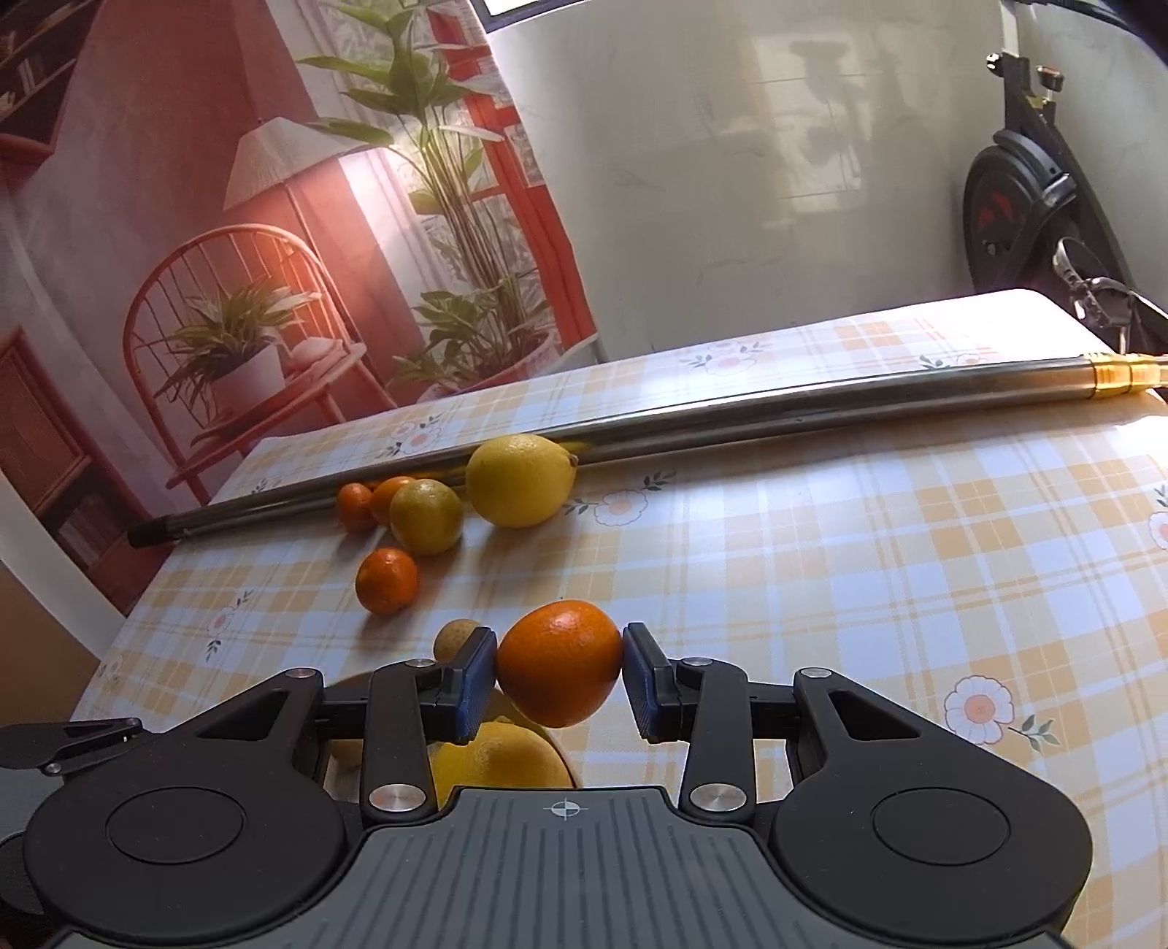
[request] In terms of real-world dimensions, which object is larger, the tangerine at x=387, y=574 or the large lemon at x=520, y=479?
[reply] the large lemon
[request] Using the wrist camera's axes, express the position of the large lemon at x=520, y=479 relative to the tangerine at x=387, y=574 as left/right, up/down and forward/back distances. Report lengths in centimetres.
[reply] right 7.6 centimetres, up 5.3 centimetres, forward 0.3 centimetres
